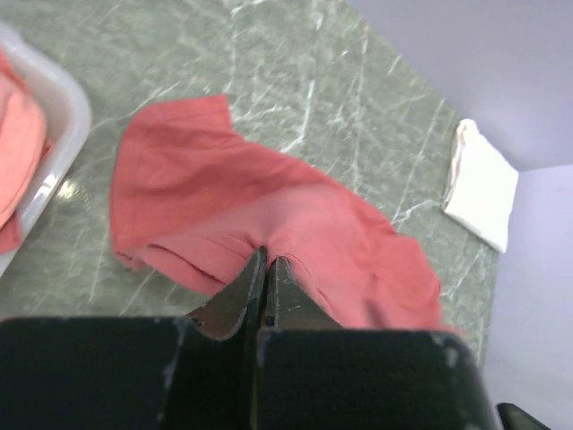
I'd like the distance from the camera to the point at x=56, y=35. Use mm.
328 mm

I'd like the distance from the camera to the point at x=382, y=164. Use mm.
596 mm

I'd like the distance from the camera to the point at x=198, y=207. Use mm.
384 mm

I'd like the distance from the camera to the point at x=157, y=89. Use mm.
381 mm

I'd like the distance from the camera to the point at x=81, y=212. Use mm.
334 mm

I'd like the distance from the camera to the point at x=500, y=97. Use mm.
677 mm

